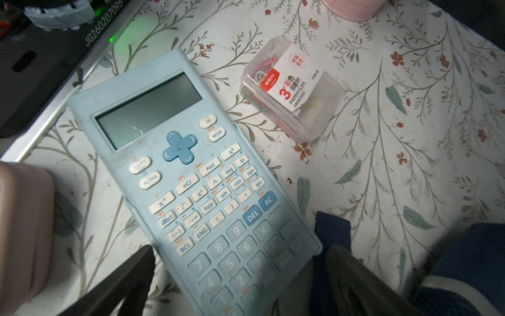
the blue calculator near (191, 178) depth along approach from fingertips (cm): 3
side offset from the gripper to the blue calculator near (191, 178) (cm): left: 3
